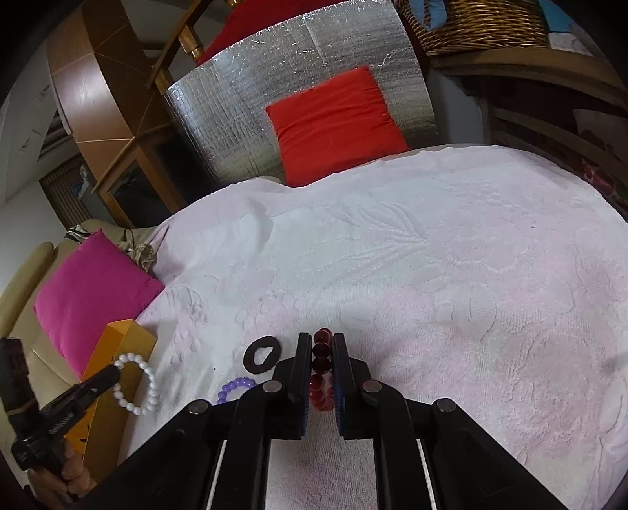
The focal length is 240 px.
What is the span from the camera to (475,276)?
8.16 inches

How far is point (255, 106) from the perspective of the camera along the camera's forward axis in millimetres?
747

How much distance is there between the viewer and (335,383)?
0.289ft

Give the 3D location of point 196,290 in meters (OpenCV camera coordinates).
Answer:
(-0.235, 0.026, 0.427)

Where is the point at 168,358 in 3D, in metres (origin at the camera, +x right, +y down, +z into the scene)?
(-0.234, 0.128, 0.312)

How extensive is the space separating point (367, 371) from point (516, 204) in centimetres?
33.7

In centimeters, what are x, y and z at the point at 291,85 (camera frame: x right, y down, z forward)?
(-9.9, -70.7, 68.3)

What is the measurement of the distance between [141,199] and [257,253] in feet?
2.738

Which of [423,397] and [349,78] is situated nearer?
[423,397]

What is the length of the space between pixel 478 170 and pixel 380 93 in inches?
20.61

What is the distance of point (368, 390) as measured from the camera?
76 millimetres

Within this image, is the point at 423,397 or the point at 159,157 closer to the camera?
the point at 423,397

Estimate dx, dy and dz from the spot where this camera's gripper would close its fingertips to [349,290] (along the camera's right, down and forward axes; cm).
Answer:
(3.3, -2.2, 12.9)

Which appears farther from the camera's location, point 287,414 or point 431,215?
point 431,215

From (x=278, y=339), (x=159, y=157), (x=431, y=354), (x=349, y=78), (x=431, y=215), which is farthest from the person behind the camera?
(x=159, y=157)

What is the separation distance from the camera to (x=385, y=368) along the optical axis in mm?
187

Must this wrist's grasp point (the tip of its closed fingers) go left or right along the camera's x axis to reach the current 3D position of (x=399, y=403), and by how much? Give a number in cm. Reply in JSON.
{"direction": "right", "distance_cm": 2.6}

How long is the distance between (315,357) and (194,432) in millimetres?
77

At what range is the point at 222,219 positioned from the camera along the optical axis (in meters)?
0.557

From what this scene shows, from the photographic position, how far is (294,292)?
0.968 ft

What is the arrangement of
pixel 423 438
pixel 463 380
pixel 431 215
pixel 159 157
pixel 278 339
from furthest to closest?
pixel 159 157, pixel 431 215, pixel 278 339, pixel 463 380, pixel 423 438

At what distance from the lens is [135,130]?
0.614 meters

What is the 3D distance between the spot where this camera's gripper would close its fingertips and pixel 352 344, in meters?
0.096

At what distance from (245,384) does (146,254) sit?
58.5cm

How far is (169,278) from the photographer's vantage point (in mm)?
597

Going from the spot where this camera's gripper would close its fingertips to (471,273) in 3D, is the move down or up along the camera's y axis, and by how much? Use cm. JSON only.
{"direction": "up", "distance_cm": 4.0}

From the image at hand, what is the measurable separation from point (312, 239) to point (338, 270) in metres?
0.105
